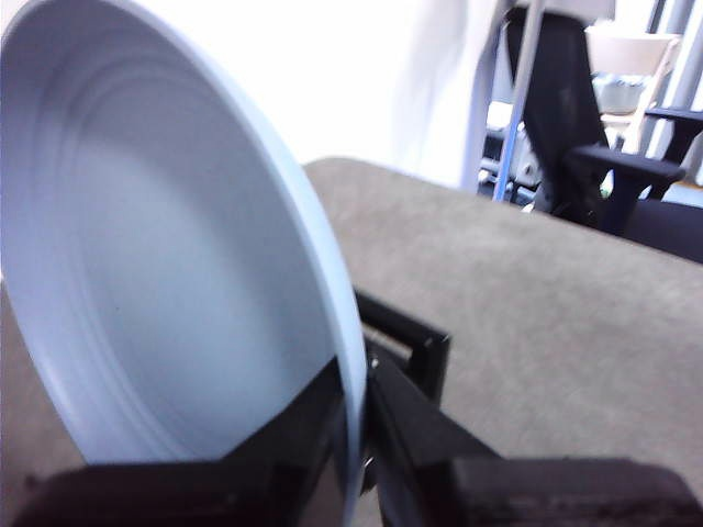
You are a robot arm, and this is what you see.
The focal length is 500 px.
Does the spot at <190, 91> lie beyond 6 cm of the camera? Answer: yep
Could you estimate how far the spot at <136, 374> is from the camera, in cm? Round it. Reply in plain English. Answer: Maybe 20 cm.
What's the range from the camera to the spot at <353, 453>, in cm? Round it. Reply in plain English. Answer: Roughly 11 cm.
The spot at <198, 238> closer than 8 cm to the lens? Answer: nope
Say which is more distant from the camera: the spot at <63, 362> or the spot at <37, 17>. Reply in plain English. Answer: the spot at <63, 362>
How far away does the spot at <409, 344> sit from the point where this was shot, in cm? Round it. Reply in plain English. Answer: The camera is 36 cm from the spot at <409, 344>.
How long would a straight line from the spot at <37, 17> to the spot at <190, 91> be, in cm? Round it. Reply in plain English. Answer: About 5 cm apart.
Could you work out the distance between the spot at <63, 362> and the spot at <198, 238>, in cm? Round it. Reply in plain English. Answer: My estimate is 9 cm.
